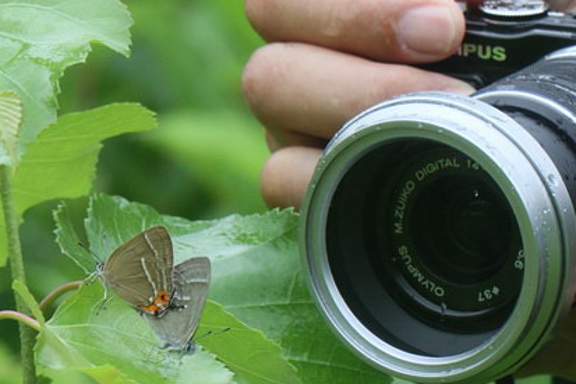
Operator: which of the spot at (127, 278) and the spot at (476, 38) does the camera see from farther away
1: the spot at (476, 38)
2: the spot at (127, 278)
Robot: 1
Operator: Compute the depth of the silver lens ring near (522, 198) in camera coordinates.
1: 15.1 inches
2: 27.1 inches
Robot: 1
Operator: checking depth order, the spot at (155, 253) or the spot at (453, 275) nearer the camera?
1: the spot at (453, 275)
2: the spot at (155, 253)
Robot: 2
